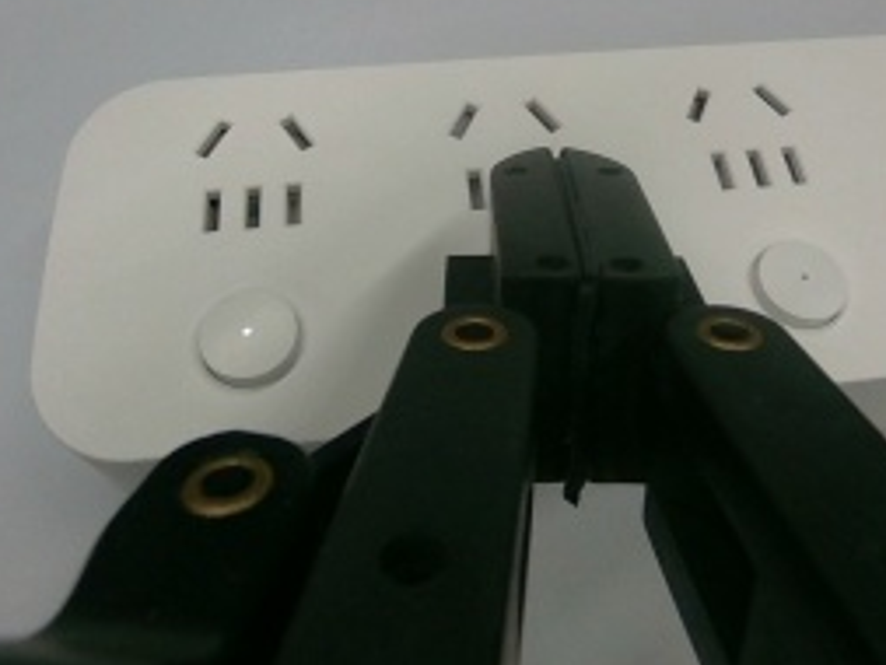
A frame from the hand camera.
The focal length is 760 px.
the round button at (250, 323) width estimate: 15 mm.
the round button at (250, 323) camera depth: 111 mm.
